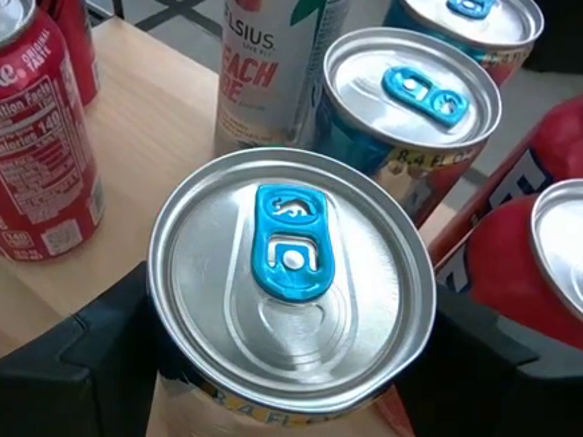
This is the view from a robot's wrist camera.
depth order the spot at (562, 75) vs the spot at (205, 189) - farther: The spot at (562, 75)
the blue-tabbed can at (291, 280) camera depth: 7.5 cm
depth to the spot at (70, 266): 21.3 cm
the spot at (496, 241) depth (from camera): 13.0 cm
the spot at (122, 186) distance from lens: 24.7 cm
the spot at (428, 346) distance from viewpoint: 8.2 cm
